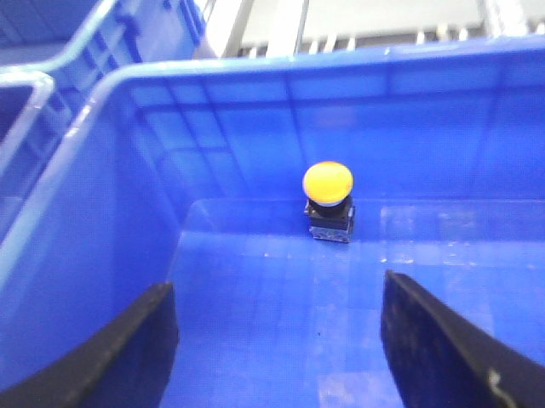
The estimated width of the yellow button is 1.5 inches.
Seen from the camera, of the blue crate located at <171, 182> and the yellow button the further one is the blue crate.
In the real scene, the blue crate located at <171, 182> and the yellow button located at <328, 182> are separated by 6.2 inches, point to point.
